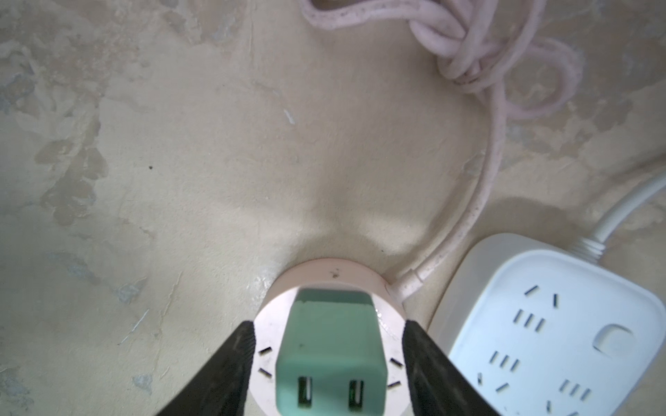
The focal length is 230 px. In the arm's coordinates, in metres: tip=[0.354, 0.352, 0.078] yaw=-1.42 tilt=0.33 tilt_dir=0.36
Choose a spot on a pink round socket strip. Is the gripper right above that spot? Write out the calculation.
Pink round socket strip: pixel (449, 26)
Going straight down, the gripper lands at: (326, 339)
Offset right in the picture ≈ 0.050 m
Offset up in the picture ≈ 0.119 m
Picture right, in the arm's axes = (cos(yaw), sin(yaw)) = (cos(-1.42), sin(-1.42)) = (0.150, -0.989)
Picture up, in the arm's axes = (-sin(yaw), cos(yaw)) = (0.989, 0.150)
Move = offset right · picture right + offset up · picture up = 0.050 · (0.150, -0.989) + 0.119 · (0.989, 0.150) = (0.125, -0.032) m
New position = tip + move = (0.354, 0.352) + (0.125, -0.032) = (0.479, 0.320) m
Distance to move = √(0.125² + (-0.032)²) = 0.129 m
Lined up (within 0.02 m)? 0.129 ≥ 0.02, so no
